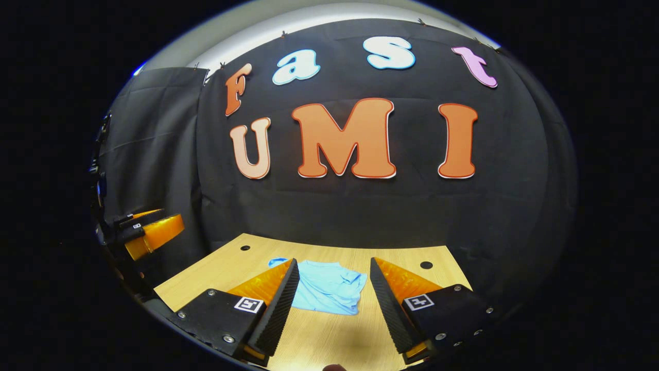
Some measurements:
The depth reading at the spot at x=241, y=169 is 70.1cm.
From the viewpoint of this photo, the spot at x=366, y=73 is 44.7cm away.
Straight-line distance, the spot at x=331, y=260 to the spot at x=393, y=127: 61.3cm.
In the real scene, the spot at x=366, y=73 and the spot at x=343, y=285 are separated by 83.5cm, point to point.
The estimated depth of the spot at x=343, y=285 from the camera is 45.4cm.
